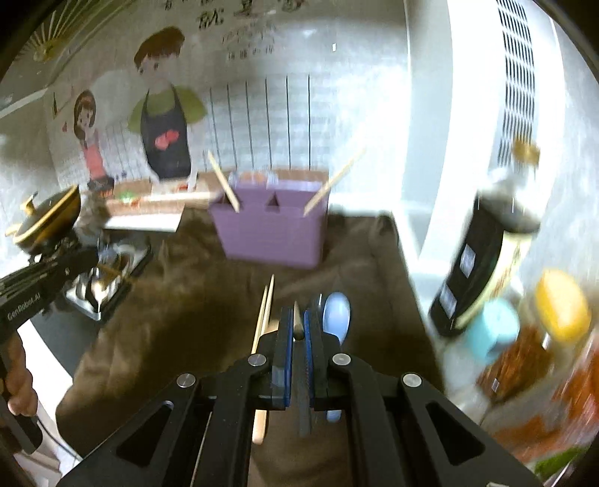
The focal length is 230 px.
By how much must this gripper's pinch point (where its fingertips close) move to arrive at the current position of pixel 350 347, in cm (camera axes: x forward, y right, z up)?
(13.1, 6.3, -7.8)

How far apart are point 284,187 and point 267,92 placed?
0.649 feet

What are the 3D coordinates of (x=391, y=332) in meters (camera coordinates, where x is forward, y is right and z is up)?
(0.269, 0.120, -0.101)

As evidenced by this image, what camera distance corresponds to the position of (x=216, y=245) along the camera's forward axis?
0.43m

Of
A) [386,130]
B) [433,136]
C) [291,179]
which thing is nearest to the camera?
[433,136]

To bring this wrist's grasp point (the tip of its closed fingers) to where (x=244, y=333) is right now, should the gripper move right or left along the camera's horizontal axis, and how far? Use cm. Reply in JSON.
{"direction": "left", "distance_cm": 7.1}

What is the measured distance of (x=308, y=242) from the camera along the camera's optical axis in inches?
13.42

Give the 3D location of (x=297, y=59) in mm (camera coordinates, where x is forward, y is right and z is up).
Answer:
(305, -2, 349)

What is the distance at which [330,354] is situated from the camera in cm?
8.5

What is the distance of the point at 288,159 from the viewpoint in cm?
43.9

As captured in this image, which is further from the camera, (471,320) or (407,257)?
(407,257)

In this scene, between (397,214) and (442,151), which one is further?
(397,214)

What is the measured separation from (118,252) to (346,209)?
0.51m

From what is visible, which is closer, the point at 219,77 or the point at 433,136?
the point at 433,136

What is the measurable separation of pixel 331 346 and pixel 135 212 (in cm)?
74.5

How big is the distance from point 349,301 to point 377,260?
77 millimetres

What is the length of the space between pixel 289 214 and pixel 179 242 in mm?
258

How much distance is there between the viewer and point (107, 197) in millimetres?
595

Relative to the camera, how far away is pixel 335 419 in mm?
192

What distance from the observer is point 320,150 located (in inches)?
16.30

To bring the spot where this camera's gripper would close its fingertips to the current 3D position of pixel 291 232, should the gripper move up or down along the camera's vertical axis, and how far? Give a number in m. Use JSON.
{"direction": "up", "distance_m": 0.068}

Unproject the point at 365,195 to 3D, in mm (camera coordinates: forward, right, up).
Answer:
(454, 140, 121)

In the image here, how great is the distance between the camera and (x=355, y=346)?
262mm

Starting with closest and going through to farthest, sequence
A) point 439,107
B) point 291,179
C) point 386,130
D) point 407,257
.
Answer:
point 439,107 < point 407,257 < point 386,130 < point 291,179

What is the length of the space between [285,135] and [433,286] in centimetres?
37.4

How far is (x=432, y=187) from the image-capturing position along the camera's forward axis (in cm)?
25.3

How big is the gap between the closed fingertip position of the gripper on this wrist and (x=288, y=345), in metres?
0.04
